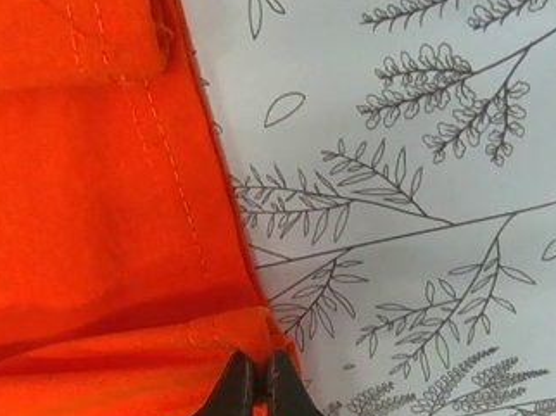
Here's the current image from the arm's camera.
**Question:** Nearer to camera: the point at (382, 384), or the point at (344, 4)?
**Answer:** point at (344, 4)

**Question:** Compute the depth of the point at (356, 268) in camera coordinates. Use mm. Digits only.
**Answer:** 167

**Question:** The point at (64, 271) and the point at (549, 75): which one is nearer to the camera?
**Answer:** point at (549, 75)

